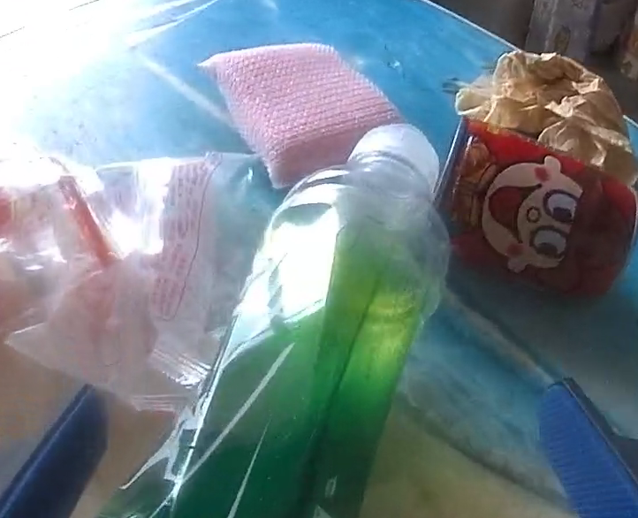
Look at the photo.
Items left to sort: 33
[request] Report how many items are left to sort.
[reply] 33 items
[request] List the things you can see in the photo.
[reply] There is a clear bottle of green liquid, a pink scrubbing sponge, a clear plastic packet with red print, a red container with a cartoon face, crumpled tan material and two blue gripper jaws.
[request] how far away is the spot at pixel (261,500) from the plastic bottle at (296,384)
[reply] 0.033 m
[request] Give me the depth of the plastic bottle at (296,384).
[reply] 0.139 m
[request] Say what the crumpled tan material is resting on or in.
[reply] The crumpled tan material is at the top of the red container with a cartoon face.
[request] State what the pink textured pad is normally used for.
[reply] Scrubbing dishes
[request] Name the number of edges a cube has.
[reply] 12 edges
